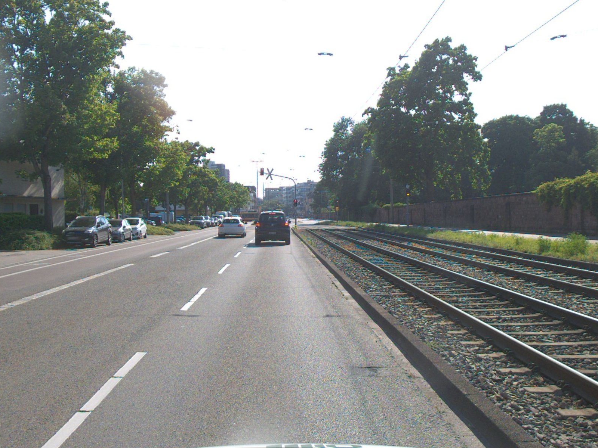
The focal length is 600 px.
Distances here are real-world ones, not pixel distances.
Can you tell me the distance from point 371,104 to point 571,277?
46821 millimetres

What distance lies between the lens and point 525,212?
114 ft

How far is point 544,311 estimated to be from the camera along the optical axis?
30.1ft

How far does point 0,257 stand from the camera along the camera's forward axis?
81.2ft

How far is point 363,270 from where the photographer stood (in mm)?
15496

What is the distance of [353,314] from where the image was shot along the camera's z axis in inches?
356

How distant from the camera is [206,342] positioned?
279 inches

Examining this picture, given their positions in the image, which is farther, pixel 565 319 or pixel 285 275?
pixel 285 275

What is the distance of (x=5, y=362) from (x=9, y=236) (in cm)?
2773

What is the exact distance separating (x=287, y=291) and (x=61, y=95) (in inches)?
1171

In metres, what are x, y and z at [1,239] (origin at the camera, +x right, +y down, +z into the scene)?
(-15.46, 0.74, 30.99)

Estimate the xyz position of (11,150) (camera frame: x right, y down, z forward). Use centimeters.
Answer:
(-1556, -380, 3221)

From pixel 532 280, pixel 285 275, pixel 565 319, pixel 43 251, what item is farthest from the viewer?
pixel 43 251

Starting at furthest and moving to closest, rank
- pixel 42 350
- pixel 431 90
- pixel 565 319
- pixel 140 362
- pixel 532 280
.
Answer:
pixel 431 90, pixel 532 280, pixel 565 319, pixel 42 350, pixel 140 362

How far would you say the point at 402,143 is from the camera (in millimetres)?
59891

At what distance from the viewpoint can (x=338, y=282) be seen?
1326 cm

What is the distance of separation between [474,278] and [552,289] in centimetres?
169

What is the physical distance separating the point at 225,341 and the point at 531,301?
541 cm

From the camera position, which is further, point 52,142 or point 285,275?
point 52,142

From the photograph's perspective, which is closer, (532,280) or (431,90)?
(532,280)

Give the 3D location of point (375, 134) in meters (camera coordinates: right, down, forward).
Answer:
(7.10, -7.92, 55.88)

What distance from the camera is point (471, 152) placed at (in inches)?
2223

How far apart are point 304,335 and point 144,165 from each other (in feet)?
159
